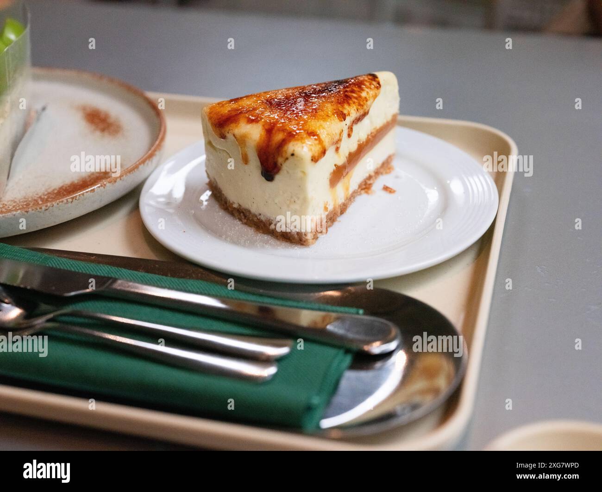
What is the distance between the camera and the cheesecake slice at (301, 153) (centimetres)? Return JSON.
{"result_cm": 45.1}
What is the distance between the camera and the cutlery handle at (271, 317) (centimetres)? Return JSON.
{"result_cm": 38.8}
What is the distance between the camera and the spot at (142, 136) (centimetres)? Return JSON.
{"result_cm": 55.0}
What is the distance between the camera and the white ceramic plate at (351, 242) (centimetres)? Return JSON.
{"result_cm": 47.0}
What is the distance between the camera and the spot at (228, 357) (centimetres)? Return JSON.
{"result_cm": 37.6}
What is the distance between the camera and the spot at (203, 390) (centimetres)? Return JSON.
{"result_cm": 36.6}
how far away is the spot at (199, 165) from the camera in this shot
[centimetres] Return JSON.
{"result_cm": 53.9}
